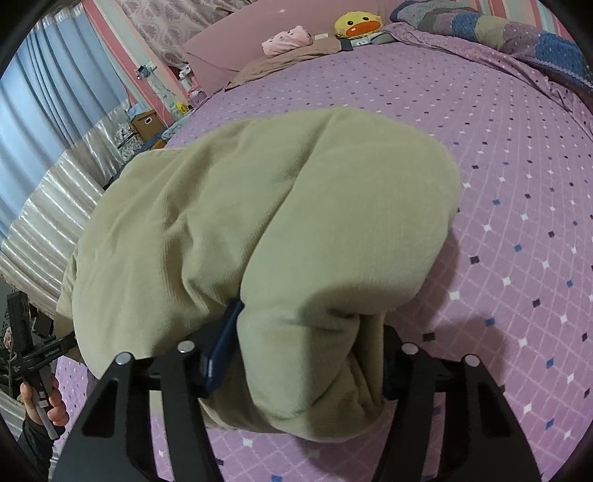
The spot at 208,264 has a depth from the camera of 109mm.
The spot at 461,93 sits 271mm from the camera.
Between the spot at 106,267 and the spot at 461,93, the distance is 561mm.
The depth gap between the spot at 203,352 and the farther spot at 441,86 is 231mm.
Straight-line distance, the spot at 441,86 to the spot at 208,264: 504mm.
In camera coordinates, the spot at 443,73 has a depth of 342mm.
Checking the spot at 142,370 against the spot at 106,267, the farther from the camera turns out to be the spot at 106,267.
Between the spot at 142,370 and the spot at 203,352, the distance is 28mm.
